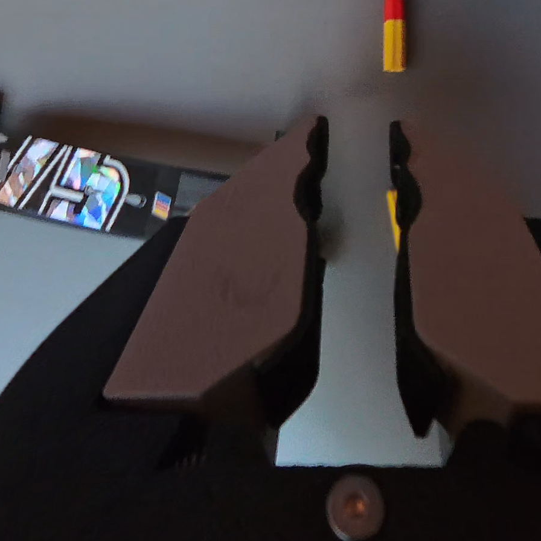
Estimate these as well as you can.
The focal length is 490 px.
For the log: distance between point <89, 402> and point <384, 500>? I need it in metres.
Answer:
Approx. 0.040 m.
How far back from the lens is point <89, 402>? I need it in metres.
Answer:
Approx. 0.074 m.
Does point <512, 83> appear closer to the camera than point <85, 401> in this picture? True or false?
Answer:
False.
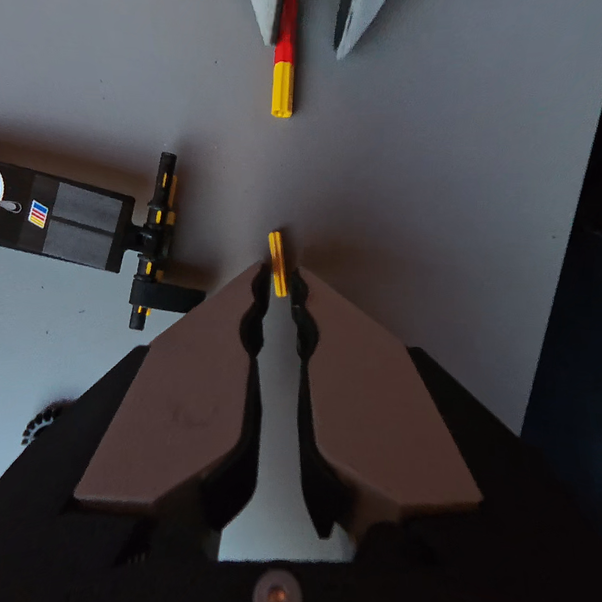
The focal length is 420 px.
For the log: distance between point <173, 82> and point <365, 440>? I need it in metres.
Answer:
Approx. 0.134 m.
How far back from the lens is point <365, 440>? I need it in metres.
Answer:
Approx. 0.074 m.
